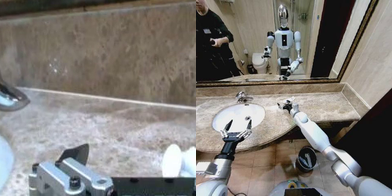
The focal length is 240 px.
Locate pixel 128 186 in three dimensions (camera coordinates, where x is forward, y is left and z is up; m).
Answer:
(0.139, -0.018, -0.038)

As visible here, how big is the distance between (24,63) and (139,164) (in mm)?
375

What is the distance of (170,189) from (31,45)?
461mm

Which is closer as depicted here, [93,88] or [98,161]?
[98,161]

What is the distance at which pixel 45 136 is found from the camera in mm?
389

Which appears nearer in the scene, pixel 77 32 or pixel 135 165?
pixel 135 165

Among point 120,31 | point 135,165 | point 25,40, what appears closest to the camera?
point 135,165

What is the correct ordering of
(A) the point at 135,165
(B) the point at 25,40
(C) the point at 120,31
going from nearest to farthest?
(A) the point at 135,165 < (C) the point at 120,31 < (B) the point at 25,40

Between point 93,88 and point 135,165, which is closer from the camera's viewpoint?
point 135,165

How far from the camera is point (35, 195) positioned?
0.534 feet

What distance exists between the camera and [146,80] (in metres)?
0.392

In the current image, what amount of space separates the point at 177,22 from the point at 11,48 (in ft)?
1.309

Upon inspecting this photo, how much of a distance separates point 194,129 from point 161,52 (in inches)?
4.06

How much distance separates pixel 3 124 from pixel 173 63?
311mm

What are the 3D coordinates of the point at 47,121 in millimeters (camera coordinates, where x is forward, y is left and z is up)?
(429, 85, -30)

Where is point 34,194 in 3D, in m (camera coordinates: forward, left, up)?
(0.163, 0.039, -0.046)

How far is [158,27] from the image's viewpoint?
0.355 m

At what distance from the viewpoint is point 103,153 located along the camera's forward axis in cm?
31.7

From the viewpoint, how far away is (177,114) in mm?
351

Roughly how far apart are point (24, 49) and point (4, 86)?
3.05 inches

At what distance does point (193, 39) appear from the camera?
32.7cm

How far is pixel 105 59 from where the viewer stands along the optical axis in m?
0.430

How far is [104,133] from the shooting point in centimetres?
35.4
